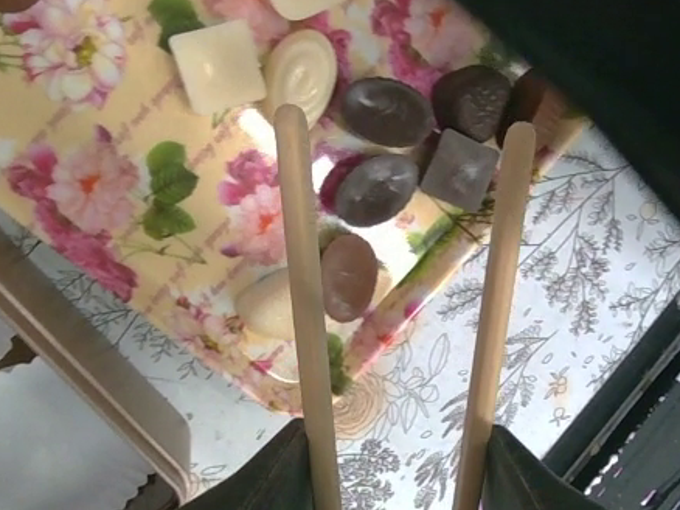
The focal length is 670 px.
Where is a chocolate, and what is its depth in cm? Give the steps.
Position in the image: (382, 106)
Edges: (345, 91), (429, 133)
Size in pixels = sqrt((429 - 345)^2 + (133 - 91)^2) = 94 px
Actual size ≈ 3.6 cm
Distance from the camera = focal length * actual size / size in pixels = 670 * 3.6 / 94 = 25.7 cm
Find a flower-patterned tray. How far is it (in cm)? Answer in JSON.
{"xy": [36, 95], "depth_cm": 23.4}
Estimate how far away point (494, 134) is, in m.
0.274
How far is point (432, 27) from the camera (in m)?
0.266
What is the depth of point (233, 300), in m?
0.274
